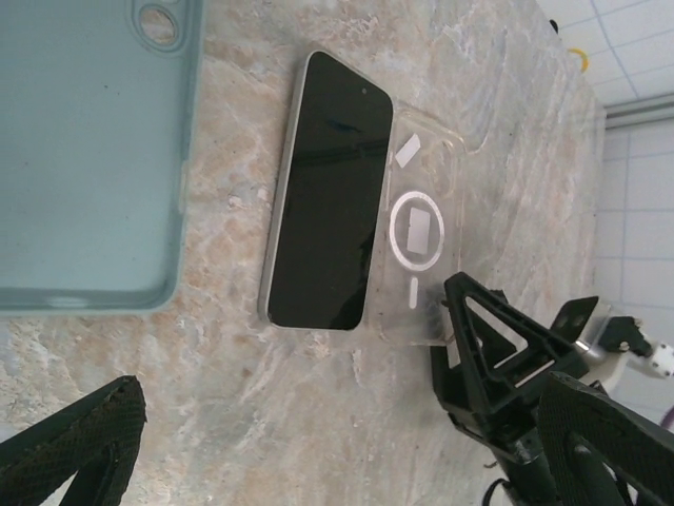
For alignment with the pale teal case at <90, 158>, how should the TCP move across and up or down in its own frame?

Go 9.3 centimetres to the left and 3.5 centimetres up.

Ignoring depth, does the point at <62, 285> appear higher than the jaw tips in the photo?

Yes.

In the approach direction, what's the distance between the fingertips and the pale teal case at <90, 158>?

Something like 8.0 centimetres.

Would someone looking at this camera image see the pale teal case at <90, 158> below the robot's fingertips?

No.

